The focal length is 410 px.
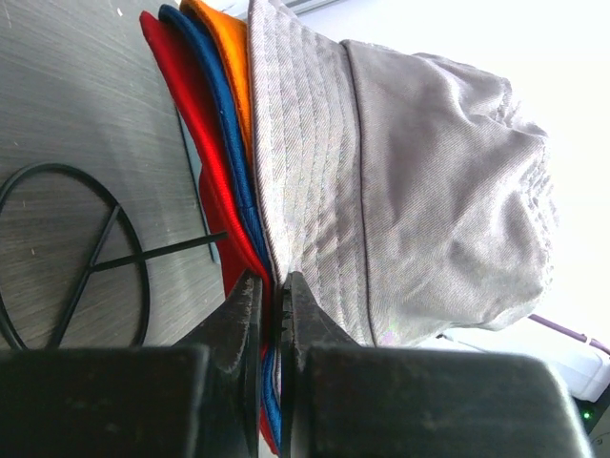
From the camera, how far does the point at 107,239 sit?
11.17 inches

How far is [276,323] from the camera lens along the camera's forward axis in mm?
93

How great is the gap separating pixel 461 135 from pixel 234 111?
0.360 feet

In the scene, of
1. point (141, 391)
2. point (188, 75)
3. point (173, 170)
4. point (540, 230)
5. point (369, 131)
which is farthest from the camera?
point (173, 170)

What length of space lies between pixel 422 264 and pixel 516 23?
2.471 feet

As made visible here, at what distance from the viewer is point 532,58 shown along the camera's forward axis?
74.8cm

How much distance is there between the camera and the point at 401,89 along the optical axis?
194 millimetres

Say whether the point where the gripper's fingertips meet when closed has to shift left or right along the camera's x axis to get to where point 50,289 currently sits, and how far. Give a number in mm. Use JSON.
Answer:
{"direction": "left", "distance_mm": 129}

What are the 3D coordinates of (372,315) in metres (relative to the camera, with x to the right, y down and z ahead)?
(0.026, 0.034, 0.164)

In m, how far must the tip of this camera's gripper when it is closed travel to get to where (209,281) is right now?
0.317

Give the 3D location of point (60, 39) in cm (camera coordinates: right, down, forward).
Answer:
(-17.9, -13.9, 28.7)

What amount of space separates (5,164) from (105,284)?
97 mm

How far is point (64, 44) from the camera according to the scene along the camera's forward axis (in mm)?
289

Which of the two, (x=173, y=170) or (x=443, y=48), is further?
(x=443, y=48)

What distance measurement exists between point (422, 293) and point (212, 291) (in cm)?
31.6

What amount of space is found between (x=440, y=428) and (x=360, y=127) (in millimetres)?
161

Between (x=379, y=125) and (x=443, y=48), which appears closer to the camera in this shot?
(x=379, y=125)

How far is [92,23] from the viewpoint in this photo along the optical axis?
338 millimetres

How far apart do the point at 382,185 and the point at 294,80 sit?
5.7 centimetres

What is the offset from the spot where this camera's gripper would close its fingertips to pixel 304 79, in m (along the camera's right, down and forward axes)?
(0.013, -0.078, 0.015)

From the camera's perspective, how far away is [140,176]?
1.167 ft

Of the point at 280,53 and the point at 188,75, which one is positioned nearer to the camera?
the point at 188,75

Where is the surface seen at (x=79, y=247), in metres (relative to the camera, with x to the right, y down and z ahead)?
(-0.144, 0.012, 0.252)

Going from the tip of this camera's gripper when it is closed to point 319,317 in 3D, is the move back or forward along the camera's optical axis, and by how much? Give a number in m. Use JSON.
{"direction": "back", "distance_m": 0.051}

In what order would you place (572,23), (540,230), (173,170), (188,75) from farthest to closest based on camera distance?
(572,23), (173,170), (540,230), (188,75)

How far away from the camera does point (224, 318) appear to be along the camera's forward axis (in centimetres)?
9.5

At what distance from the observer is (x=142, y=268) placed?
0.317 meters
